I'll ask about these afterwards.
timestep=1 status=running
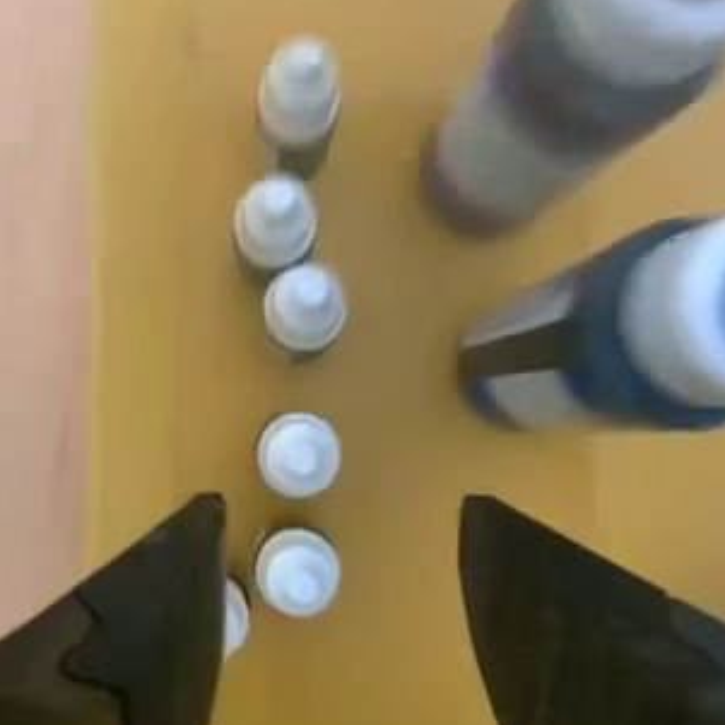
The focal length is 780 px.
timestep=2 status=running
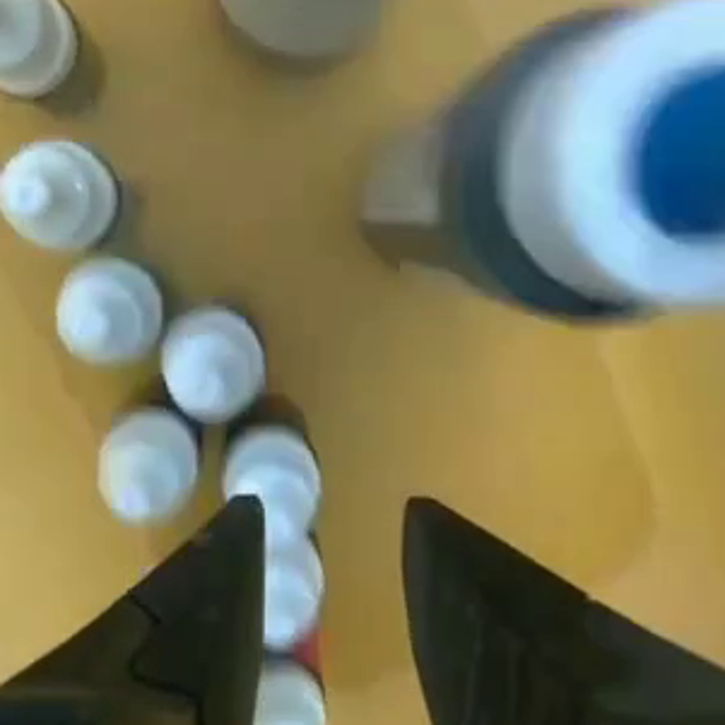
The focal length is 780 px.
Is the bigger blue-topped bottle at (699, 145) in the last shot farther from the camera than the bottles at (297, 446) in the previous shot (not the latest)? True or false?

False

